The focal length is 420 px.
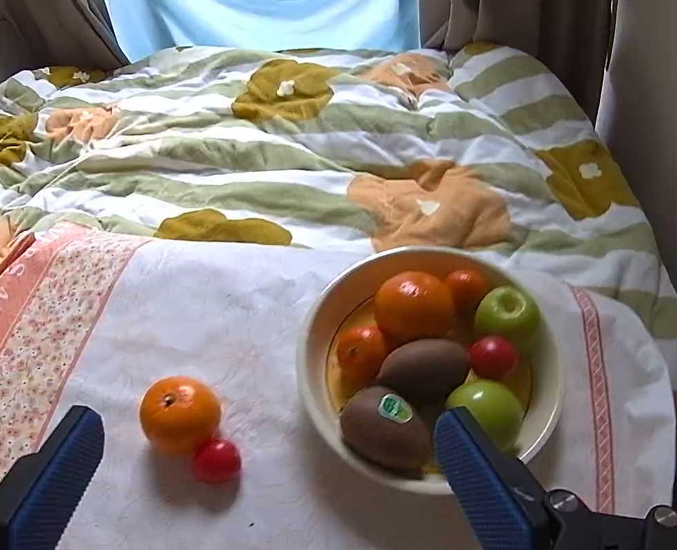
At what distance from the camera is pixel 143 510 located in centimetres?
24.2

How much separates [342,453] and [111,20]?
1698mm

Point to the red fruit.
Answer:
(216, 459)

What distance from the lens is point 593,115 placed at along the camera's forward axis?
3.740ft

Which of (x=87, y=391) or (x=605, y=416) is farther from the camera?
(x=87, y=391)

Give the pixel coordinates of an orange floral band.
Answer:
(17, 334)

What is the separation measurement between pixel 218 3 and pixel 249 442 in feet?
4.917

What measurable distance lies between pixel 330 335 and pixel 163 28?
1.533m

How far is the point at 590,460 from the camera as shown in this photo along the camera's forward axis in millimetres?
256

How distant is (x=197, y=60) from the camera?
1.075 m

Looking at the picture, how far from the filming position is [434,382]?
0.856 ft

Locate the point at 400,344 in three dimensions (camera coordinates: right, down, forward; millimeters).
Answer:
(44, 48, 293)

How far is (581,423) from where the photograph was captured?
277 millimetres

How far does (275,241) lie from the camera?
64.8 cm

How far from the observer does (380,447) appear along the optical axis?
0.232 m

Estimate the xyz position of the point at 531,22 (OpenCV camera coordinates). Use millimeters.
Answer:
(582, -711, 954)

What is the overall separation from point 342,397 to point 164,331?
167 millimetres

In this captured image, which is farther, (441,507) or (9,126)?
(9,126)

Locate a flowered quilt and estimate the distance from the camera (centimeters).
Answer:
[265, 155], 79.9 centimeters

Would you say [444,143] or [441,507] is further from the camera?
[444,143]
